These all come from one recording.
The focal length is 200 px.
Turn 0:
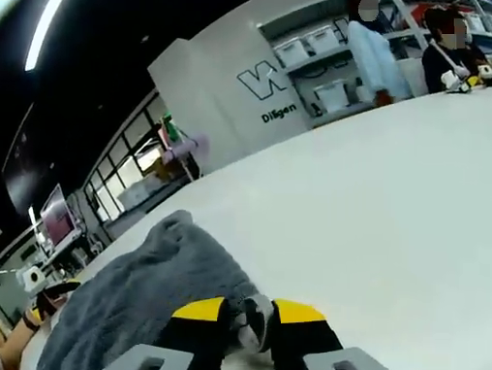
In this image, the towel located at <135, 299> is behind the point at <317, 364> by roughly 5.0 inches.
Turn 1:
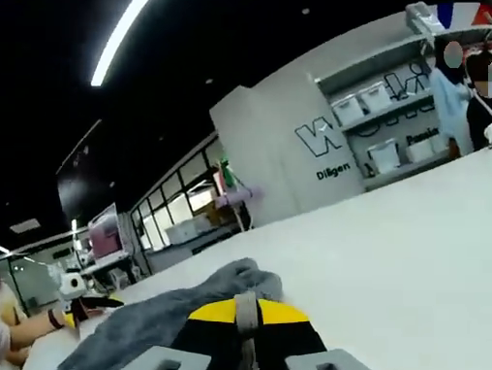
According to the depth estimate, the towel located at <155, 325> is 8.6 inches from the camera.
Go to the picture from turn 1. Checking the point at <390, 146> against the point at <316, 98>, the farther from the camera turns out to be the point at <316, 98>.
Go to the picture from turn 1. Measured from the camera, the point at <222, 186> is 107.9 inches away.
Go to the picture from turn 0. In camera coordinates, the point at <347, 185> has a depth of 9.2 inches.
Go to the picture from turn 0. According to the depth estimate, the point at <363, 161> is 10.7 inches from the camera.
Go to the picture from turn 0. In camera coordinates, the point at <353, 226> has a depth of 6.2 inches.
